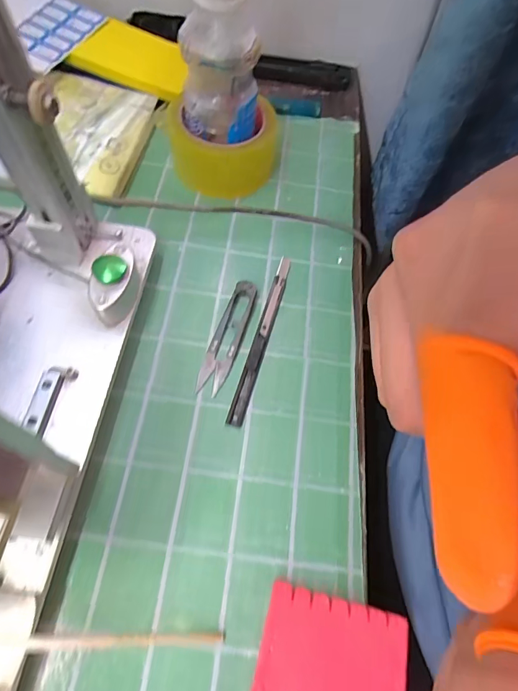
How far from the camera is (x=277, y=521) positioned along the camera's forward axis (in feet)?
0.862

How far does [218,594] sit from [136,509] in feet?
0.239

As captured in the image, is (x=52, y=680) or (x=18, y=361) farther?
(x=18, y=361)

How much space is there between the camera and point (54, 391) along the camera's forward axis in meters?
0.265

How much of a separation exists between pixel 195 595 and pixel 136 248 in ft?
0.831

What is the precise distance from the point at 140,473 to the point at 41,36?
45.3 cm

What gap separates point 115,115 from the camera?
399 mm

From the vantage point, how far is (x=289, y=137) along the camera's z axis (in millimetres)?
428

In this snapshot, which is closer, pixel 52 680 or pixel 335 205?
pixel 52 680

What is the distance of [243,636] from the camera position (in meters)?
0.232

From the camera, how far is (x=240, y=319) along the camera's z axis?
1.065ft

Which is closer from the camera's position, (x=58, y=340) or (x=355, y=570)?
(x=355, y=570)

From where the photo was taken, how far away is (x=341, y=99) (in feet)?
1.551

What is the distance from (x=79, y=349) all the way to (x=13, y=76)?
16.2cm

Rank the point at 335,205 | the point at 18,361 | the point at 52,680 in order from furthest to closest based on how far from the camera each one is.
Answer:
the point at 335,205 → the point at 18,361 → the point at 52,680

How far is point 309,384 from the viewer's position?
1.012 ft

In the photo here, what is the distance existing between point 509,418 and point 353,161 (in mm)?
396

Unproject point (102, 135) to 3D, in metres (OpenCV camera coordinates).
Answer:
(-0.151, -0.202, 0.385)

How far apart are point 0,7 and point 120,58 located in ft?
0.865

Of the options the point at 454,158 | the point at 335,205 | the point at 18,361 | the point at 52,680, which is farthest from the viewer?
the point at 454,158

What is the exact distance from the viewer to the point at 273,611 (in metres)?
0.231

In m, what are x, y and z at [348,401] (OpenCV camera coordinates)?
(0.068, 0.042, 0.303)

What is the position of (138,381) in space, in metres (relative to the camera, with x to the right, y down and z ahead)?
(-0.090, 0.027, 0.298)
